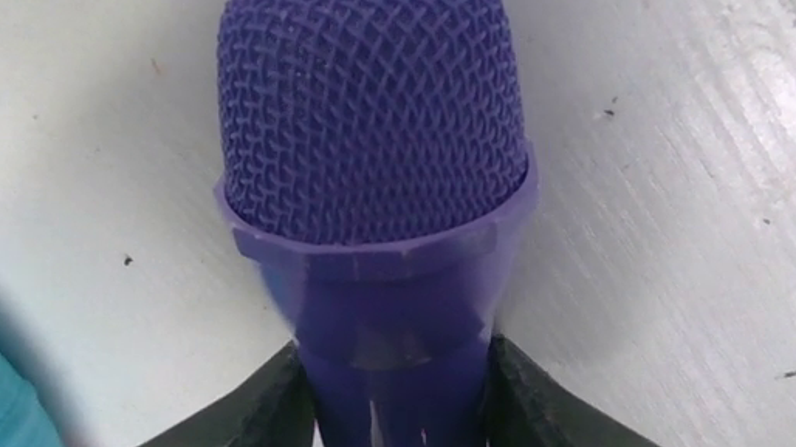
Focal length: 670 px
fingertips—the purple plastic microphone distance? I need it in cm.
roughly 5.7 centimeters
